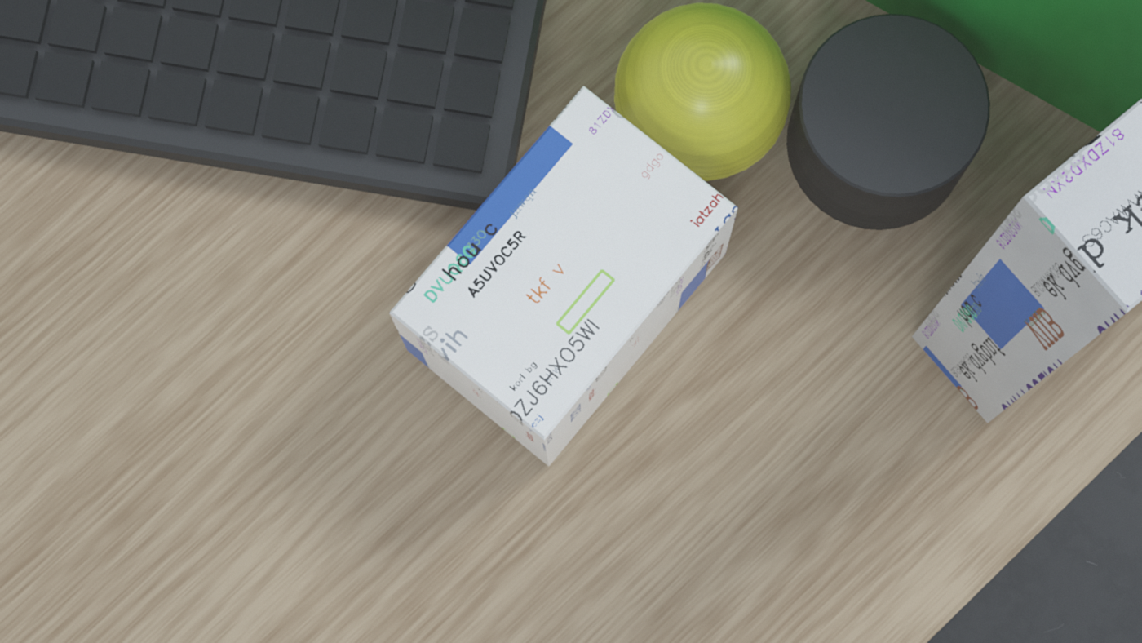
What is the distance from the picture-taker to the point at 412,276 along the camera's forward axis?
0.680m

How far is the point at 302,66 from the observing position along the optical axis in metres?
0.677

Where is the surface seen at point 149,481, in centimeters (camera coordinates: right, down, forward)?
(-13.6, 5.2, 66.8)

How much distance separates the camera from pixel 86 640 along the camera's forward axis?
658 mm

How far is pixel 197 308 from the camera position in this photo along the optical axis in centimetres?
67.9

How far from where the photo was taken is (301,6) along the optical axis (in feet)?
2.234

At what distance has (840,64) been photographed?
2.120ft

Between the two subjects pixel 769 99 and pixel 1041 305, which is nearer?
pixel 1041 305

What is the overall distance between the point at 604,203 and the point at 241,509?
0.158 m

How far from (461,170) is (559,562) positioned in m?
0.131

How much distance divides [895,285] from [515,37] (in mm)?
150

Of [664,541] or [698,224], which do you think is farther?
[664,541]

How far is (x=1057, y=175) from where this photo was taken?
1.636 ft

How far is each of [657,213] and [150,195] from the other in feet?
0.588

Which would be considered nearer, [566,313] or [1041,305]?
[1041,305]

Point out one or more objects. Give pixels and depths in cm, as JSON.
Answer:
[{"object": "ball", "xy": [706, 87], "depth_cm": 63.3}, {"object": "cylinder", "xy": [887, 121], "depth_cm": 64.3}]

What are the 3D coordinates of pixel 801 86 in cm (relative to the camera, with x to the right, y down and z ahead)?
(7.2, -7.3, 64.6)

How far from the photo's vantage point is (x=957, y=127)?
25.27 inches
